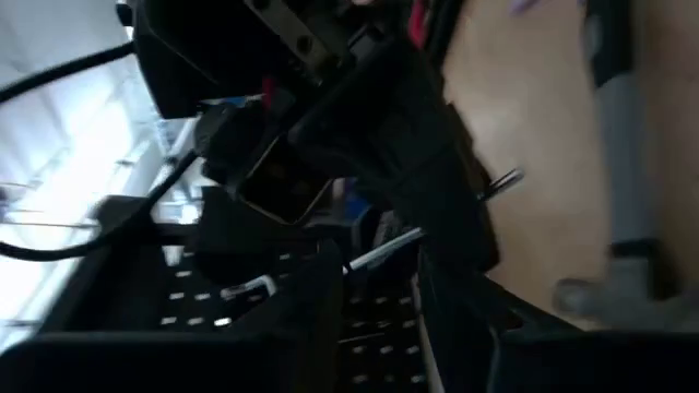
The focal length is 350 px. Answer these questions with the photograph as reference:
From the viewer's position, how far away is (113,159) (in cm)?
382.5

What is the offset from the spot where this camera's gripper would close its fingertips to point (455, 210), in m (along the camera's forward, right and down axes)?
(0.005, 0.024, -0.016)

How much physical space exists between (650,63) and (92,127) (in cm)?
438.4

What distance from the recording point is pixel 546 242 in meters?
0.280

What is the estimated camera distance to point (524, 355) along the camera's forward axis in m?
0.054

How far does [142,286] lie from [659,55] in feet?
1.725

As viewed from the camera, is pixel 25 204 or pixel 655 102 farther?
pixel 25 204

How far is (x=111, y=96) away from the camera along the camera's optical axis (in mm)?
3726

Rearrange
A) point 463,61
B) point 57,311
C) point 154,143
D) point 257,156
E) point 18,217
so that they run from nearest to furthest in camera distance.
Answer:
point 257,156, point 57,311, point 463,61, point 18,217, point 154,143

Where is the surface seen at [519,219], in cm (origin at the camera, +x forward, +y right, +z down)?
(32.0, 15.2, 1.8)

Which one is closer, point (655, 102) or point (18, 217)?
point (655, 102)

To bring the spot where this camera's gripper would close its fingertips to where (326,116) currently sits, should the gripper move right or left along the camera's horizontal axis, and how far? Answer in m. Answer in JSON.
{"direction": "left", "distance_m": 0.020}

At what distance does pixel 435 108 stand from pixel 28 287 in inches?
154.94

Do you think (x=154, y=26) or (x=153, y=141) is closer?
(x=154, y=26)

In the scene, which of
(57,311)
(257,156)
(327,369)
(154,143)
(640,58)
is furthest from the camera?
(154,143)

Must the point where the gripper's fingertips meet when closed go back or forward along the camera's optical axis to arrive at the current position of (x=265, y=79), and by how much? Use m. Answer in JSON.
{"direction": "forward", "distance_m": 0.029}

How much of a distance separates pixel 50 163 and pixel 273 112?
12.979ft

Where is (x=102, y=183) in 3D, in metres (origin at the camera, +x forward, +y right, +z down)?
(3.709, -2.647, -0.167)

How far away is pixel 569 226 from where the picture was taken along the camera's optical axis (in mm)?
257

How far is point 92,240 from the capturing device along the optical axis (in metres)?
0.369

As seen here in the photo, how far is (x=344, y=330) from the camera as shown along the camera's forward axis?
42.2 centimetres

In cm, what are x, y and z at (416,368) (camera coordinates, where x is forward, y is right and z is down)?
(40.3, 7.4, 19.3)

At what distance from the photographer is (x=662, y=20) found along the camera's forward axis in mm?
193

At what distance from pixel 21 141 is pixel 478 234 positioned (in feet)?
12.725

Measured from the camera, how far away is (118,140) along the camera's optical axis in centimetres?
388.9

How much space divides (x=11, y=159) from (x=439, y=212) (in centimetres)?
381.9

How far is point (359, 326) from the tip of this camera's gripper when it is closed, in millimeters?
346
